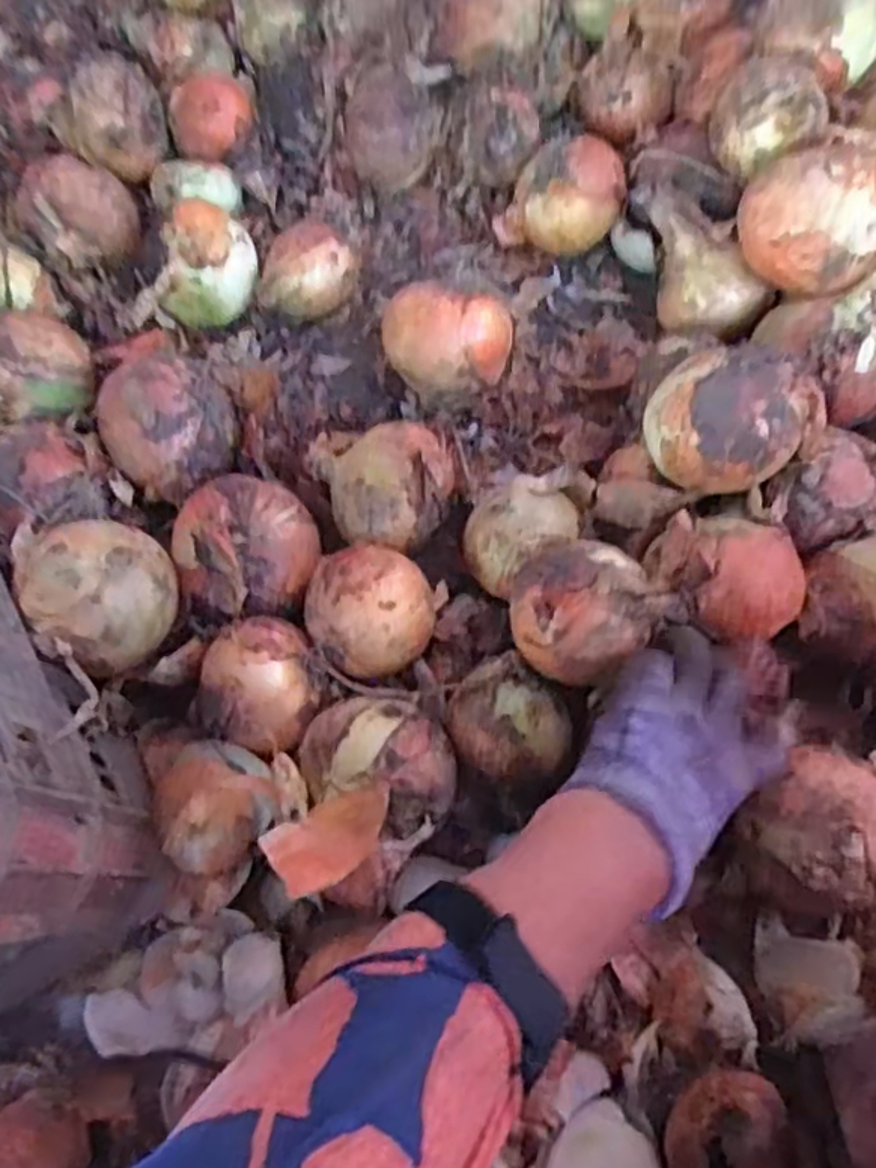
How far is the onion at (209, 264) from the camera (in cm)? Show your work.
Edge pixels: (205, 201), (205, 331)
Actual span ≈ 9.2 cm
Span in the image = 331 - 201 = 130 px
Focal length ≈ 840 px
Depth = focal length · actual span / span in the image = 840 · 9.2 / 130 = 59.4 cm
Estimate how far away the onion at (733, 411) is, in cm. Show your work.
Edge pixels: (642, 420), (827, 420)
Actual span ≈ 10.4 cm
Span in the image = 827 - 642 = 185 px
Depth = focal length · actual span / span in the image = 840 · 10.4 / 185 = 47.2 cm
